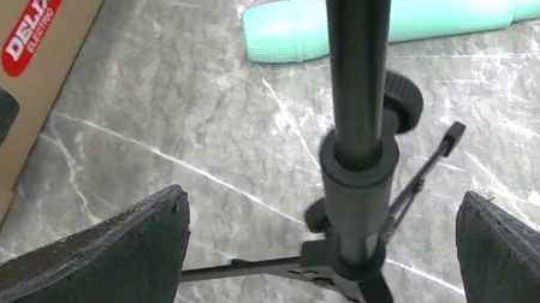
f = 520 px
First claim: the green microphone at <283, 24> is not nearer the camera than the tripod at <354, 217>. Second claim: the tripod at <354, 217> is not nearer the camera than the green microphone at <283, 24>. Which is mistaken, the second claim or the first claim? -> the second claim
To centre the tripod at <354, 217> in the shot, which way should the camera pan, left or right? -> right
